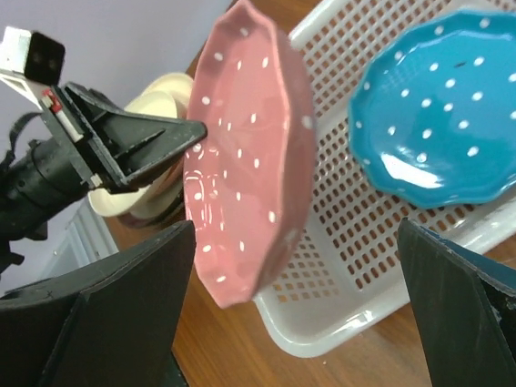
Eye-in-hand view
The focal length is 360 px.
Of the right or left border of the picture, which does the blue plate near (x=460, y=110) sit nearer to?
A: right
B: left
A
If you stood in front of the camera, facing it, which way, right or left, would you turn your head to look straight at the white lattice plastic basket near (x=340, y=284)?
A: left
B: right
A
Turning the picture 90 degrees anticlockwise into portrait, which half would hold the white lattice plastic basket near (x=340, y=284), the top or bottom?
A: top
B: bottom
A
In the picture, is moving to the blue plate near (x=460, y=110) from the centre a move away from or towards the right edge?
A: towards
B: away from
A
